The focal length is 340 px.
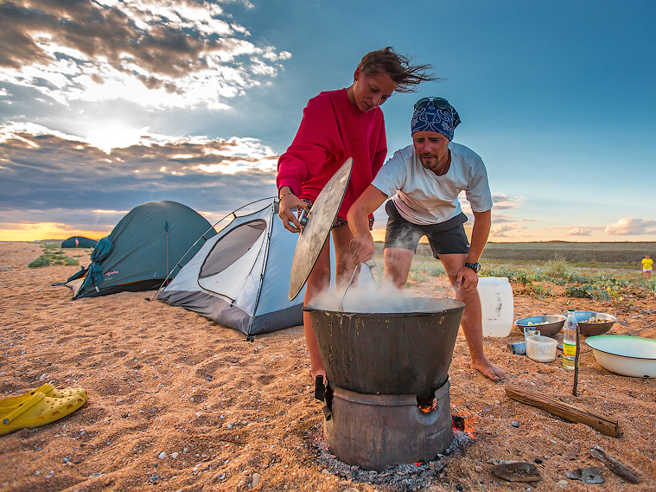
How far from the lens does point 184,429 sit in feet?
6.19

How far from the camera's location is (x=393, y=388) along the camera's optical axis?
1.42 metres

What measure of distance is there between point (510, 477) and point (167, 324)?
391 centimetres

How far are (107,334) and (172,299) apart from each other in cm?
147

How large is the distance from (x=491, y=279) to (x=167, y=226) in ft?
18.5

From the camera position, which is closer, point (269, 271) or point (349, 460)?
point (349, 460)

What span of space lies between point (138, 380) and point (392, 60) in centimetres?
275

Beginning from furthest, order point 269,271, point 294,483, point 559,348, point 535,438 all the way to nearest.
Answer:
point 269,271, point 559,348, point 535,438, point 294,483

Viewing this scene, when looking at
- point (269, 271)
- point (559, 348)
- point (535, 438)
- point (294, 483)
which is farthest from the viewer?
point (269, 271)

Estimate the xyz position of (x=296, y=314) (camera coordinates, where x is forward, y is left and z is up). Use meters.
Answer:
(3.98, 0.36, -0.80)

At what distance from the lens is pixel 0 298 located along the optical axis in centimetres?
559

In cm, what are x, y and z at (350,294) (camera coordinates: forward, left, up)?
(200, -14, -29)

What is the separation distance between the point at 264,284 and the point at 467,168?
2583 millimetres

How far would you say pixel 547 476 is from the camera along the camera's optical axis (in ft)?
4.45

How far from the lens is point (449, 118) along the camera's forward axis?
2.02 metres

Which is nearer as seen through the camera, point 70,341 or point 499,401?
point 499,401

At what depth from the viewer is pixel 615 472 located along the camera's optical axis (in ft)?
4.42

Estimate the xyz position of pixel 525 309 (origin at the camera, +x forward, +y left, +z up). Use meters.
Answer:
(4.50, -2.74, -0.87)

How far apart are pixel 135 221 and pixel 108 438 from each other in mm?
5369

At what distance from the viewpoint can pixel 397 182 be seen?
211 cm

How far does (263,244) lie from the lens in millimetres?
4247

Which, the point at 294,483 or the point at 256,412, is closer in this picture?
the point at 294,483

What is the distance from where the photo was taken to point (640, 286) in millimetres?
5656
